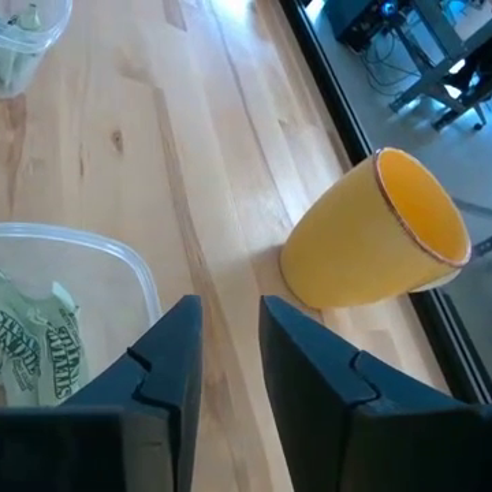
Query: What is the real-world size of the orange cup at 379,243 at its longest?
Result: Roughly 12.0 centimeters
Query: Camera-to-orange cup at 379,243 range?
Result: Roughly 25.4 centimeters
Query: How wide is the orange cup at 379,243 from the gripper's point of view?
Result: Roughly 7.8 centimeters
